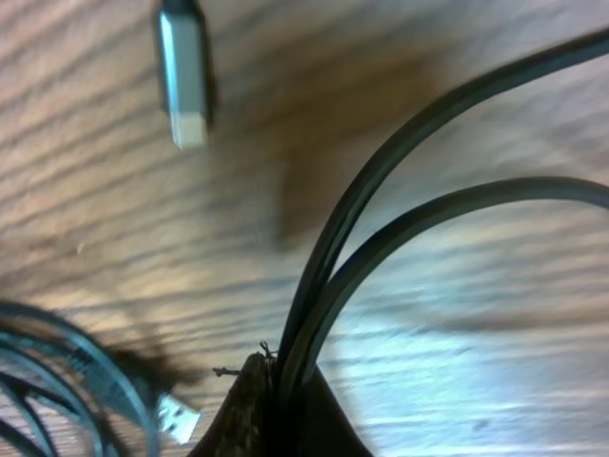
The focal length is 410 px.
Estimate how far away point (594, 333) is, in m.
0.116
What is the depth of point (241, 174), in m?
0.111
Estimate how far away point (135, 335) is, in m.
0.138
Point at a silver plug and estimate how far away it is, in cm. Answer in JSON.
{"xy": [184, 76], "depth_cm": 9.9}
